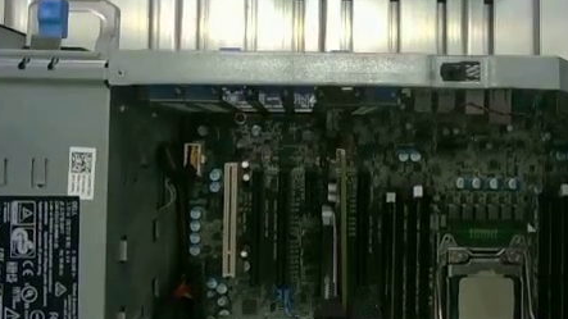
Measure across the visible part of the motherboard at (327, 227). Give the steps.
Physical size ≈ 27.3 cm
Edge pixels: (186, 229), (536, 226)
Size in pixels = √((536 - 186)² + (229 - 226)²) = 350 px
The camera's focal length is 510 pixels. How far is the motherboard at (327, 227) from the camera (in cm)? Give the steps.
Distance from the camera = focal length · physical size / size in pixels = 510 · 27.3 / 350 = 39.8 cm
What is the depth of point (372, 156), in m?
0.399
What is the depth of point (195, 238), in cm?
38.4
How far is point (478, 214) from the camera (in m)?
0.393
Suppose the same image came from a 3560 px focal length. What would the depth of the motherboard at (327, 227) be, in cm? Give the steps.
Distance from the camera = focal length · physical size / size in pixels = 3560 · 27.3 / 350 = 277.7 cm
